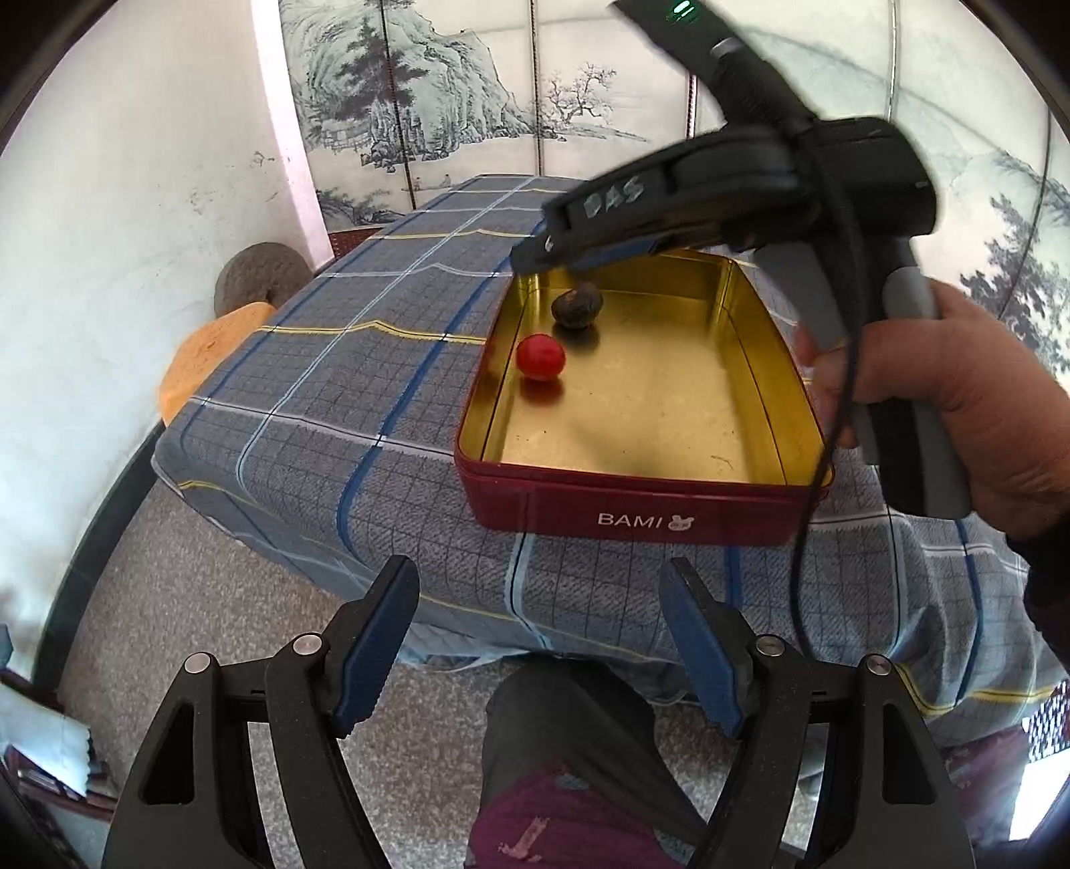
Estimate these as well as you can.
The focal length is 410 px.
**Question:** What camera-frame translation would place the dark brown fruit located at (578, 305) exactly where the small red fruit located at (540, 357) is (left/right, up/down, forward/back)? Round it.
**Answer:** left 0.03 meters / down 0.05 meters / back 0.04 meters

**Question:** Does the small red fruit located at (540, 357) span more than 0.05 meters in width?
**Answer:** no

